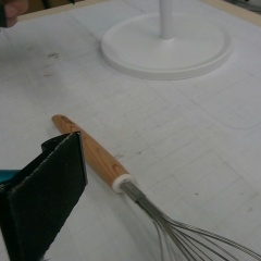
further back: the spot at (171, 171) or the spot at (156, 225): spot at (171, 171)
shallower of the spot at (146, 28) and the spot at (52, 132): spot at (52, 132)
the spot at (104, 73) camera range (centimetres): 34.2
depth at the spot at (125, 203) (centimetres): 19.9
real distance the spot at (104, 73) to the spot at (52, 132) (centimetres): 11.8
